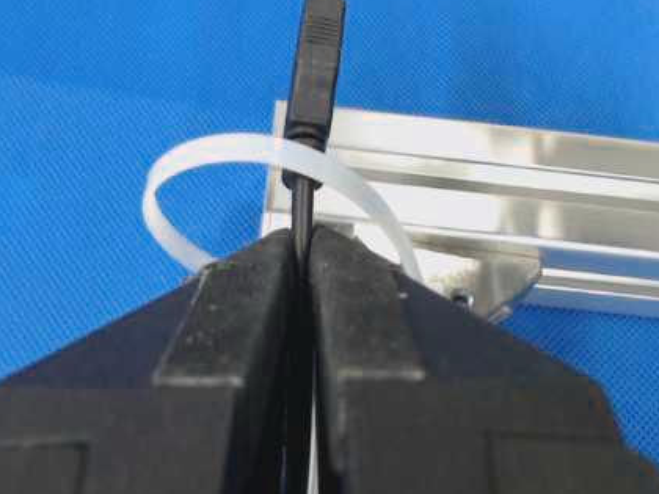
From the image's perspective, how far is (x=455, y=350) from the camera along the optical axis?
0.101 m

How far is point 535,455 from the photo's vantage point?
0.266ft

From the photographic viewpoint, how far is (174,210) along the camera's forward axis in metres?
0.231

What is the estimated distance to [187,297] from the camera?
12.0cm

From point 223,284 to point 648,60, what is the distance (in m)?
0.183

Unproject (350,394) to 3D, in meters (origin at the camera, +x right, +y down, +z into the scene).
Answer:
(0.002, 0.013, 0.091)

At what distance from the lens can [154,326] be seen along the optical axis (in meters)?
0.107

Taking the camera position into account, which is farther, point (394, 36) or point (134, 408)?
point (394, 36)

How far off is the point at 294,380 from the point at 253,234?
0.102 meters

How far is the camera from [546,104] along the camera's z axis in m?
0.257

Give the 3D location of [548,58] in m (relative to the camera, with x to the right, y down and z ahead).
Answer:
(0.057, -0.049, 0.264)

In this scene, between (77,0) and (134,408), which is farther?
(77,0)

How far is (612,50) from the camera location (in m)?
0.268

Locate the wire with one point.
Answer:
(316, 43)

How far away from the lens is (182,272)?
22.3 centimetres

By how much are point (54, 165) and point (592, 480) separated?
17.9 centimetres

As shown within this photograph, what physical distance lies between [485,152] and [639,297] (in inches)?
1.79

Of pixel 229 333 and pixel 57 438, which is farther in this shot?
pixel 229 333
